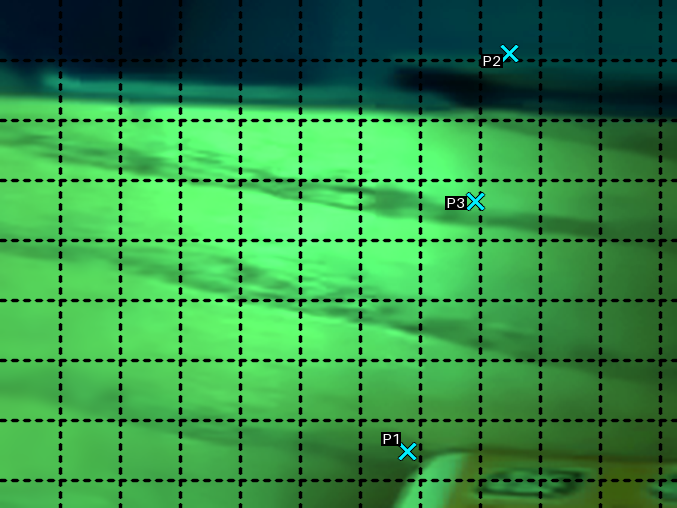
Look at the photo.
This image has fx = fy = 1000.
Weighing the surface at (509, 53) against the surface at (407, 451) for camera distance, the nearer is the surface at (509, 53).
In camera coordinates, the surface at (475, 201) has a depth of 0.092 meters.
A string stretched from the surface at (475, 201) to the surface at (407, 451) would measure 0.025 meters.
